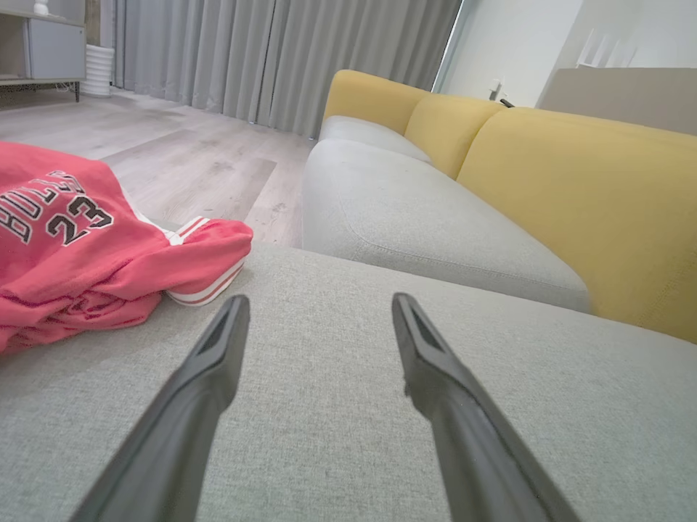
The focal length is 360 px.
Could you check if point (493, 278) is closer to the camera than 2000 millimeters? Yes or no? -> yes
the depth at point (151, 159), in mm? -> Depth: 1695 millimeters.
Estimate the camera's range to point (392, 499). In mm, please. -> I'd estimate 185 millimeters.
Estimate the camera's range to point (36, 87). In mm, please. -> Somewhere near 2313 millimeters.
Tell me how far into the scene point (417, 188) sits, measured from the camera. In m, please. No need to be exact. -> Around 0.96 meters.
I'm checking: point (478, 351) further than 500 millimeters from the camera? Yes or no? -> no
